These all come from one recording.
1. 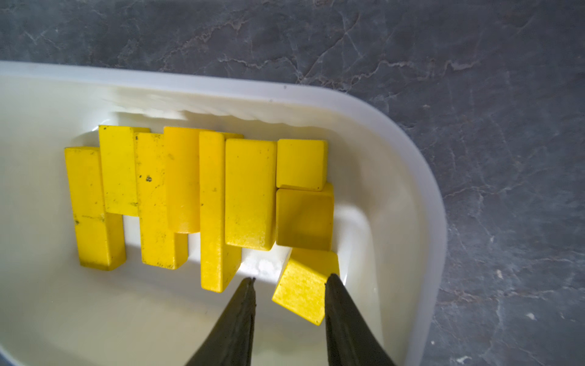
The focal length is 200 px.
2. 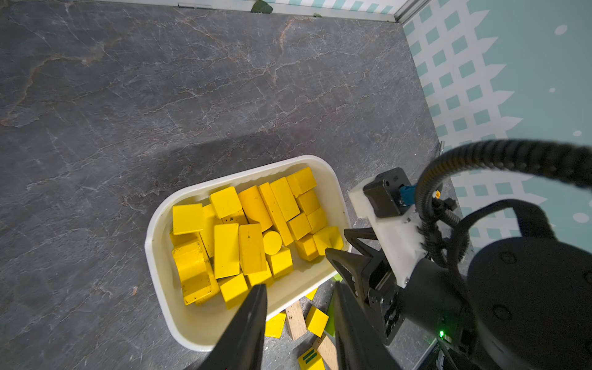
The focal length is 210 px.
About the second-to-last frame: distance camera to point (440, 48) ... 11.2 centimeters
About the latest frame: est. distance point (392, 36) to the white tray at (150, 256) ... 68.0 centimeters
